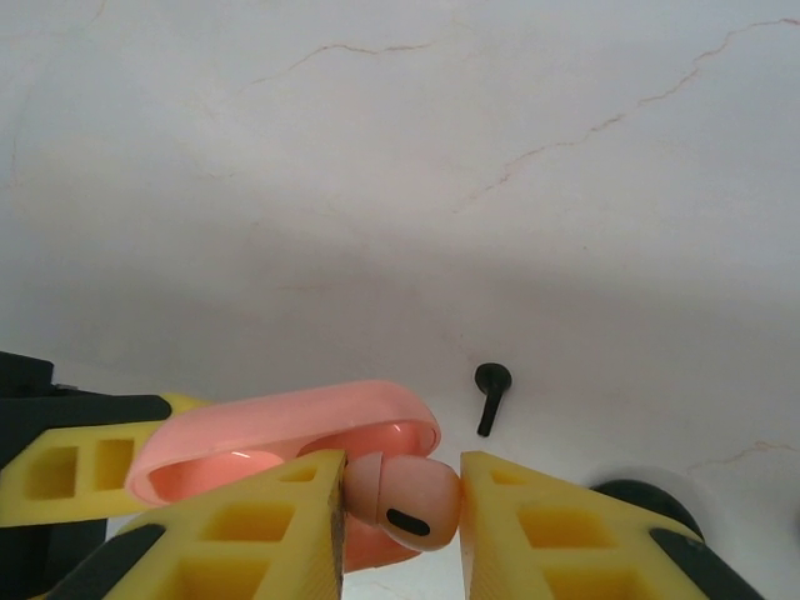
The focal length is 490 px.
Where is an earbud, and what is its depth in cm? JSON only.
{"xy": [406, 496], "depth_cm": 8.6}
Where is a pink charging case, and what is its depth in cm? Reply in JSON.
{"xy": [213, 446], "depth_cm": 8.7}
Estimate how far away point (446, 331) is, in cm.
24.0
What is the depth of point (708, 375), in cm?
20.6
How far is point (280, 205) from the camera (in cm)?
28.9
